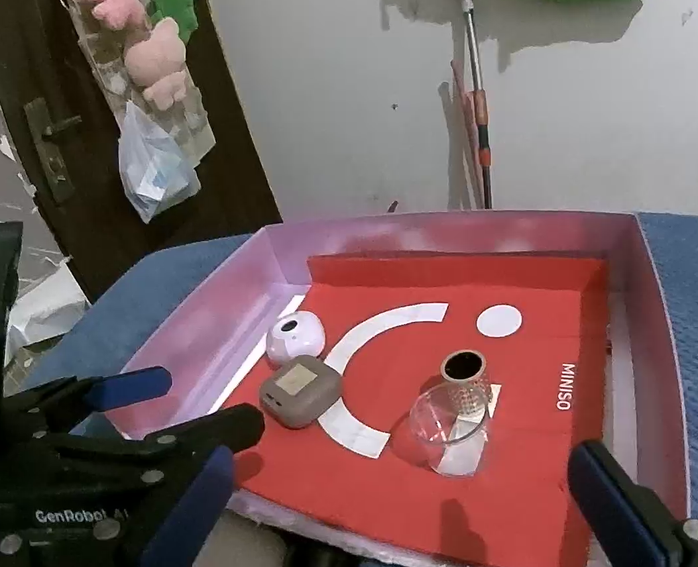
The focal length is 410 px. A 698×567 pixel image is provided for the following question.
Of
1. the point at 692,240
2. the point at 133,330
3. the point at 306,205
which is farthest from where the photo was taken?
the point at 306,205

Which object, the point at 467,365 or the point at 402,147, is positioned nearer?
the point at 467,365

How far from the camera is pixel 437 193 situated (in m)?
1.28

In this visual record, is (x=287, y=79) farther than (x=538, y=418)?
Yes

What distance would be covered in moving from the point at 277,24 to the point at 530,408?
131.7cm

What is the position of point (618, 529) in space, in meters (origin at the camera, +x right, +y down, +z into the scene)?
(0.060, 0.055, 0.064)

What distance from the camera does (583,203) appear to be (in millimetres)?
1082

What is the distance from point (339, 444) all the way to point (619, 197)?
3.931 feet

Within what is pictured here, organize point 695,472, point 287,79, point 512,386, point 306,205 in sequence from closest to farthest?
point 695,472
point 512,386
point 287,79
point 306,205

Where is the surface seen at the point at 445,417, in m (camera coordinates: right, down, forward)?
(0.055, 0.078, 0.223)

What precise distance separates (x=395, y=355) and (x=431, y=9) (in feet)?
3.49

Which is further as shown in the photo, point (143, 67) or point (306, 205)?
point (306, 205)

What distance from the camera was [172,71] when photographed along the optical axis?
0.89 metres

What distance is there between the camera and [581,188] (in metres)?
1.06

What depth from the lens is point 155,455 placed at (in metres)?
0.11

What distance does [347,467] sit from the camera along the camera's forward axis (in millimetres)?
214

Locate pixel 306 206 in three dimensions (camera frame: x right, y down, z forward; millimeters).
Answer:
(-161, -286, 1500)

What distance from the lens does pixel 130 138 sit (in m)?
0.86

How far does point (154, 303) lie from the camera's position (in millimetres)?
492

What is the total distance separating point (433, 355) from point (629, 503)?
0.672 ft

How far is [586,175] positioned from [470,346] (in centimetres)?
105.5

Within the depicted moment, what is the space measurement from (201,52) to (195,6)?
177mm

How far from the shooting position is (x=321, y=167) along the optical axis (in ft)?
4.51
